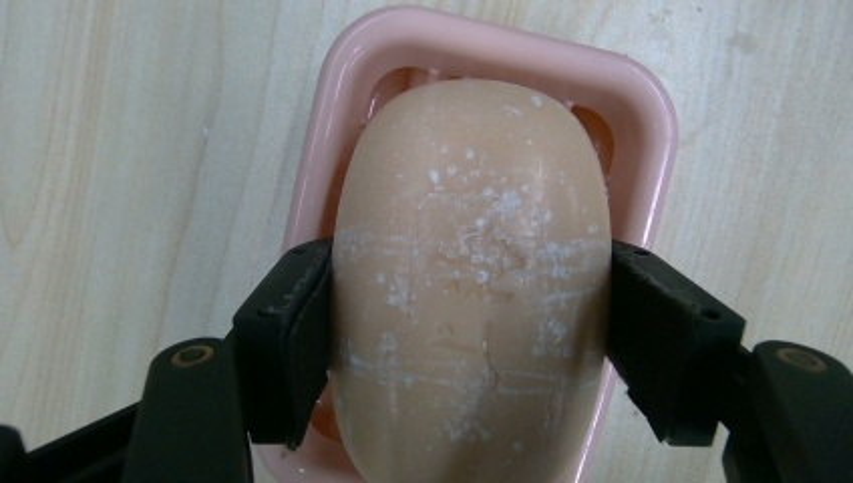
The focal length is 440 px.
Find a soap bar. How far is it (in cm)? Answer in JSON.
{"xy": [471, 252], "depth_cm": 7.3}
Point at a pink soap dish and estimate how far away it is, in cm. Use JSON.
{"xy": [409, 45], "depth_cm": 10.2}
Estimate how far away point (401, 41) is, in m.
0.101
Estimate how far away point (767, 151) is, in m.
0.131
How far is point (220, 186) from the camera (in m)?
0.132
